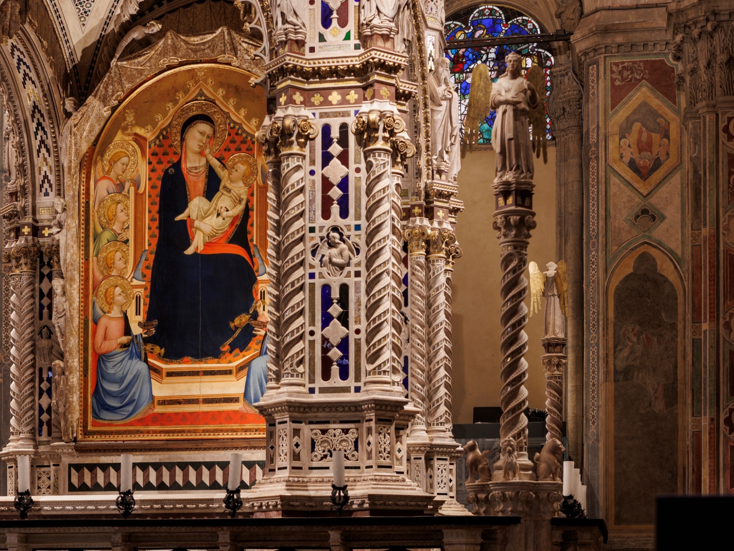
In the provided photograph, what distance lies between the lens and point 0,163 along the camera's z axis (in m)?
27.7

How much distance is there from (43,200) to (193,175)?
2.30 metres

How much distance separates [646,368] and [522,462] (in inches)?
558

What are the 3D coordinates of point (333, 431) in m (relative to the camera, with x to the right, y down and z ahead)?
(-0.27, 1.26, 10.24)

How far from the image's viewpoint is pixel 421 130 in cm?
1698

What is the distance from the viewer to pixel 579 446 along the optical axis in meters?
27.1

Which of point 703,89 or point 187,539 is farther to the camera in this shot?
point 703,89

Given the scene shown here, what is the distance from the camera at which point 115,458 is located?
16.0 meters

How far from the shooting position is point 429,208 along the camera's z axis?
1737 cm

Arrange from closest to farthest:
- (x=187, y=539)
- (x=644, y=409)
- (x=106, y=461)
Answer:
1. (x=187, y=539)
2. (x=106, y=461)
3. (x=644, y=409)

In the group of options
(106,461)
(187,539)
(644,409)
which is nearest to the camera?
(187,539)

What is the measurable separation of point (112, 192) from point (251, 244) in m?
2.06

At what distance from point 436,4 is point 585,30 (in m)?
10.4

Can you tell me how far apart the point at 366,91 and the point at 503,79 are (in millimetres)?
2208

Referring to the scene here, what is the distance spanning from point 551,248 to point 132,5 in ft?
58.9

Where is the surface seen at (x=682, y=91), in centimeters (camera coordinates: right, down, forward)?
(633, -368, 2561)

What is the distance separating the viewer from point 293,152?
35.0ft

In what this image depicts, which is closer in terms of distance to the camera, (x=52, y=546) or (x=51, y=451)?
(x=52, y=546)

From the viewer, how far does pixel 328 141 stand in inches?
423

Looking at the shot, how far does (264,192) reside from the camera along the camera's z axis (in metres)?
16.0

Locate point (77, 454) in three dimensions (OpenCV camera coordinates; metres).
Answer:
(-3.69, 2.29, 16.19)

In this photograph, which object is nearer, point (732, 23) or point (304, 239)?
point (304, 239)

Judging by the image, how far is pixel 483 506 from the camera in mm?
11983
